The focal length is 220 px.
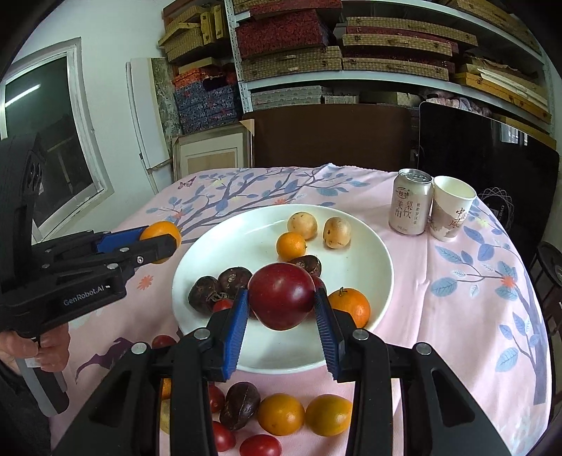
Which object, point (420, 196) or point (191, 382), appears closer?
point (191, 382)

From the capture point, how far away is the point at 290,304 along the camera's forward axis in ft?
0.37

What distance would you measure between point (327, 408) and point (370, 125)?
1.08 m

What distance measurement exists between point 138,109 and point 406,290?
162.0 centimetres

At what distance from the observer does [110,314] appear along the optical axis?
239 mm

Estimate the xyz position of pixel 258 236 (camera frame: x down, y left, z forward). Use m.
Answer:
(-0.003, 0.036, 0.328)

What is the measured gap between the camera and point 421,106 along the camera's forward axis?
656 mm

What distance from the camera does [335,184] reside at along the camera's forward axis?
44.9cm

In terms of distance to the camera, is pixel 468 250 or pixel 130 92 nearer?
pixel 468 250

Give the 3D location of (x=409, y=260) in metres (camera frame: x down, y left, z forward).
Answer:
(0.028, -0.172, 0.257)

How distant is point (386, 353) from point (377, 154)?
1071 mm

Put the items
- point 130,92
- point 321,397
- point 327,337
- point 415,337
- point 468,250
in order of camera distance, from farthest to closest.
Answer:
1. point 130,92
2. point 468,250
3. point 415,337
4. point 321,397
5. point 327,337

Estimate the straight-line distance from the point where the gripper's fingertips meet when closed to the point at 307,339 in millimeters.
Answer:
89

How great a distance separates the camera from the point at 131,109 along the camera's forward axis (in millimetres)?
956

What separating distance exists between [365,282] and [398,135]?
938 mm

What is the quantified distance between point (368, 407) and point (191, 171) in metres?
1.50

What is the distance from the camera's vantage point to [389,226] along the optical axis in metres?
0.32

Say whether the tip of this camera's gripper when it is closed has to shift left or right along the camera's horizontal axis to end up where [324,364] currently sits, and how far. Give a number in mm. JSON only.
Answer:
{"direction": "right", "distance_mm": 31}

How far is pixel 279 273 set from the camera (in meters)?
0.12

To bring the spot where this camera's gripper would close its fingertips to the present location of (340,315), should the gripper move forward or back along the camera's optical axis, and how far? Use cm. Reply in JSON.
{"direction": "back", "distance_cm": 3.8}

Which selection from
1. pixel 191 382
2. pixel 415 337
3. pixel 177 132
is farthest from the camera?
pixel 177 132

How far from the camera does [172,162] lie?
1401 millimetres

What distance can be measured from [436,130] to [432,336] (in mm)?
930

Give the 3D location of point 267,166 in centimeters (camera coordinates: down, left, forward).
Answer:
(-41.6, 8.2, 118.3)

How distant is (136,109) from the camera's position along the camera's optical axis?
0.98 meters

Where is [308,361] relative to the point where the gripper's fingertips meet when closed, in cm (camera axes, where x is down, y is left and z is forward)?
(6.2, -2.0, 2.5)

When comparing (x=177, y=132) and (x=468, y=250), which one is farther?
(x=177, y=132)
